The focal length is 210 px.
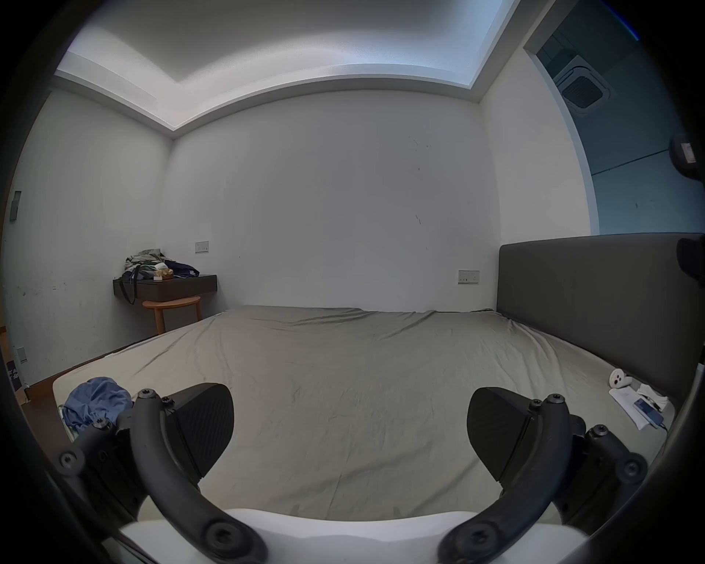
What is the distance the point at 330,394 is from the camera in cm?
50.8

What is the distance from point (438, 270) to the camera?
1.409m

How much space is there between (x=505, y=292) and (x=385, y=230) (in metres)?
0.973

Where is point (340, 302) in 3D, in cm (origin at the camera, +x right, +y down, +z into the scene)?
(-9.0, 13.4, 149.2)

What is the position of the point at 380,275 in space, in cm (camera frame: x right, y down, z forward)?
(19.4, -5.1, 144.8)

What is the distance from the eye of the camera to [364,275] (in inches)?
57.36

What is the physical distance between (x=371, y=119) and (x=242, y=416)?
1914mm

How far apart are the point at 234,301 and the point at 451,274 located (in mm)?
1722

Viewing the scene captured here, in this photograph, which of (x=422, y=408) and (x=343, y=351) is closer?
(x=422, y=408)

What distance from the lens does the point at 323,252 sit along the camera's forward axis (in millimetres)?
1466

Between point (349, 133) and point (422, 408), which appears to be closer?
point (422, 408)

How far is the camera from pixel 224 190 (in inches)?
58.34

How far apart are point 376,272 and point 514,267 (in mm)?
968

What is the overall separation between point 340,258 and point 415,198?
0.689 meters

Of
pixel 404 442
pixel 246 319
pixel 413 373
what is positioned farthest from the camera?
pixel 246 319

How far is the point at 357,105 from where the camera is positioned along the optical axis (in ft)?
4.322

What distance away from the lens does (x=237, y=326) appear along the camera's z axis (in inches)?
40.23

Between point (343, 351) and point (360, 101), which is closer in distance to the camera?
point (343, 351)

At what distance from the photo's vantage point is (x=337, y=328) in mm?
1080

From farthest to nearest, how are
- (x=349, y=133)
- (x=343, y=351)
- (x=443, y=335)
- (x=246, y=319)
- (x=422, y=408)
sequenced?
(x=349, y=133), (x=246, y=319), (x=443, y=335), (x=343, y=351), (x=422, y=408)

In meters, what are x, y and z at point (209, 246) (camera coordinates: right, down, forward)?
(-1.254, -0.326, 1.544)

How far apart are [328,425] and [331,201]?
1.378 m

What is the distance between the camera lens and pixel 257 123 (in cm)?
139.6
